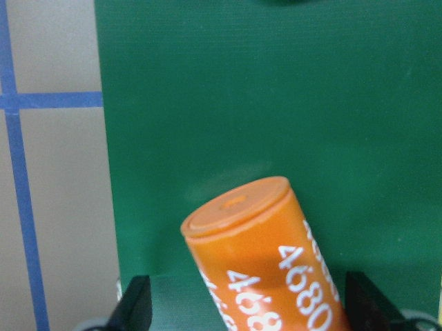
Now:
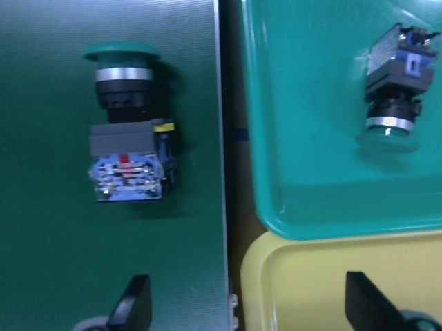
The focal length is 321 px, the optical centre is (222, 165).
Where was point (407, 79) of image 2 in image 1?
out of view
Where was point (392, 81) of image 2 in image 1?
out of view
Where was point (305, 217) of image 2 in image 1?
out of view
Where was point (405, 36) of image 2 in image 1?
out of view
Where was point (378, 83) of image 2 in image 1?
out of view
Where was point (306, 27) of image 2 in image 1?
out of view
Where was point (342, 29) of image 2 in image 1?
out of view
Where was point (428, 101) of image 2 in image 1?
out of view
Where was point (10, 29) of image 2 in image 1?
out of view
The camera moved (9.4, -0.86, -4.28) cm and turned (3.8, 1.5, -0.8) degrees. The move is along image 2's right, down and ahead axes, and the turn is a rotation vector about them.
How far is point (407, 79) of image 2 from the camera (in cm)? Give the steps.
In image 1: out of view, so can't triangulate
Depth ≈ 20.3 cm
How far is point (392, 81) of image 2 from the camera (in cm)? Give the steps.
In image 1: out of view, so can't triangulate
Depth ≈ 20.4 cm
